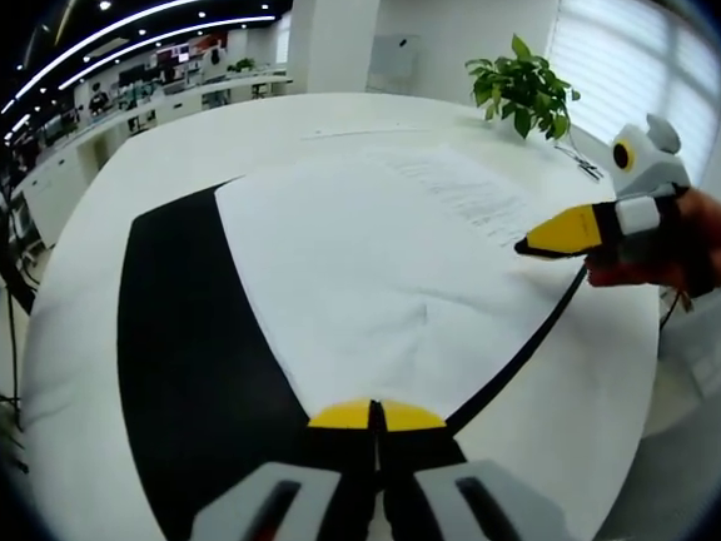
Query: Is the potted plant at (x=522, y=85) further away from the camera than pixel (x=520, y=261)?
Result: yes
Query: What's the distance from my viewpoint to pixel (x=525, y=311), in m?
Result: 0.162 metres
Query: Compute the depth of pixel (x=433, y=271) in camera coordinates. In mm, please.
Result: 185 millimetres
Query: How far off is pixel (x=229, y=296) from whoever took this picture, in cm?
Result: 16.2 centimetres
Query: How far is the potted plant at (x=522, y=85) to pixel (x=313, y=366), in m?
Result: 0.927 metres
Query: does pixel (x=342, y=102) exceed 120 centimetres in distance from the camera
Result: no
